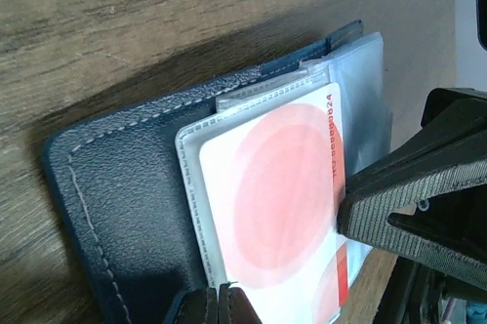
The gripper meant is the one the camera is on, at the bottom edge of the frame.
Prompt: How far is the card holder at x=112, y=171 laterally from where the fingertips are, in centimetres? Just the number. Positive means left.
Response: 2.1

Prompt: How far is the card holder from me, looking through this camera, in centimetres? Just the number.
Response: 7.7

